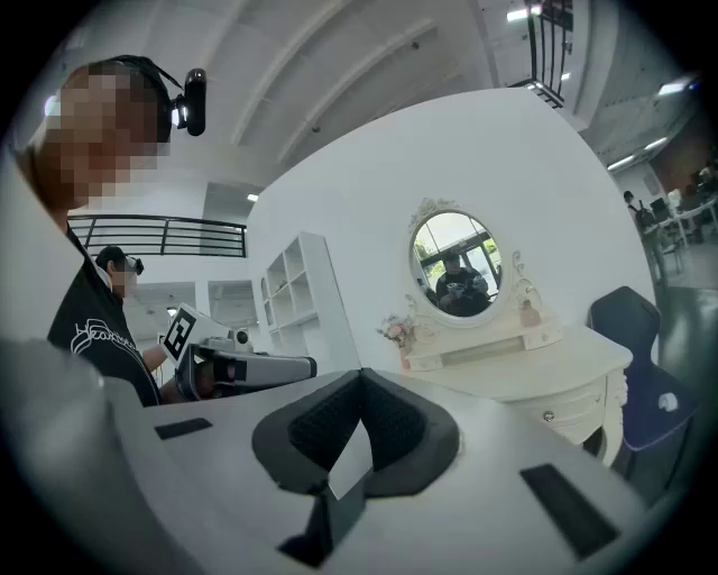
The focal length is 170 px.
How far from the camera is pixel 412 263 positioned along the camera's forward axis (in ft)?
2.974

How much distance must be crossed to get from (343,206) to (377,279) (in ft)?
2.107

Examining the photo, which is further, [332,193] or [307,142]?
[307,142]

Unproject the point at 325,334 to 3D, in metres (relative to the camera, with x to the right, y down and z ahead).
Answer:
(-0.233, 0.334, 1.146)

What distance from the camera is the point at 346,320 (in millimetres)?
1284

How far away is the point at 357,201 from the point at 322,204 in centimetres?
41.9

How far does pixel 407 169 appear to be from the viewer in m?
0.895

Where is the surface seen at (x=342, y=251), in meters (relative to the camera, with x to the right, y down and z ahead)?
(-0.127, -0.269, 1.271)

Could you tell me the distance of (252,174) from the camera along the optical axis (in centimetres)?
365.0

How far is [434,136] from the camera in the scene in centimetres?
77.4

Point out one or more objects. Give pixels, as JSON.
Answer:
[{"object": "container", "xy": [530, 318]}]

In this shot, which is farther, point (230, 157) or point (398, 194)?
point (230, 157)

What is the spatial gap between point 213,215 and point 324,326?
4.390m

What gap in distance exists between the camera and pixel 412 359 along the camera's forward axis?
0.811 m

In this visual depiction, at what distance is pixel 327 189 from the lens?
4.490 feet

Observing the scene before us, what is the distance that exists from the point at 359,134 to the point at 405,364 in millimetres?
1762

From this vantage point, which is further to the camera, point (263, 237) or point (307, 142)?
point (307, 142)

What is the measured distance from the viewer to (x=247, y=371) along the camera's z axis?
0.438 ft
